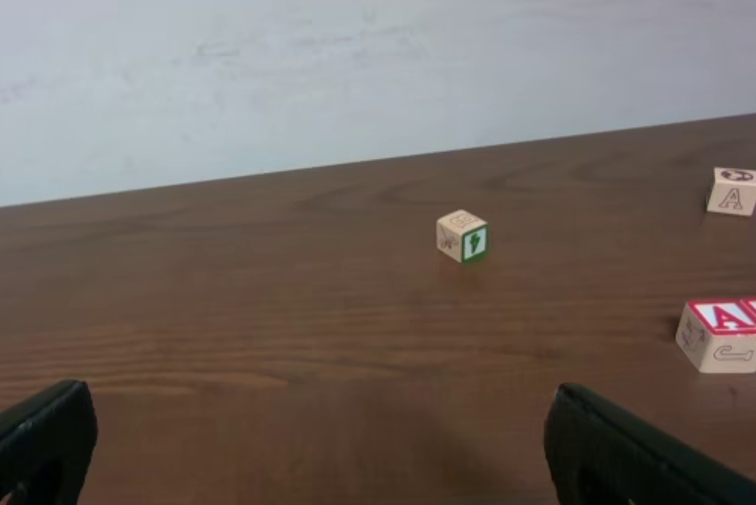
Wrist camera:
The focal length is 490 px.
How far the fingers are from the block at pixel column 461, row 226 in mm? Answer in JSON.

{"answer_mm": 329}

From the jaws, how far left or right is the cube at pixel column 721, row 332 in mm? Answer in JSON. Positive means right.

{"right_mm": 225}

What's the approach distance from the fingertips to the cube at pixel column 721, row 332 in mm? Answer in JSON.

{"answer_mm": 148}

